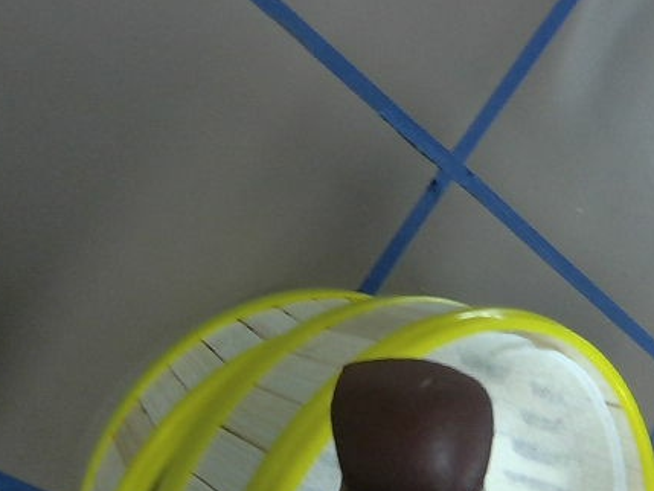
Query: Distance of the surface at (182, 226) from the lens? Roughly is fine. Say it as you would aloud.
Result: thirty-two centimetres
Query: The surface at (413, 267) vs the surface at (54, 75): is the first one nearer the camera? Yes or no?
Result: no
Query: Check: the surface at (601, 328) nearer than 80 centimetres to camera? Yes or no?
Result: yes
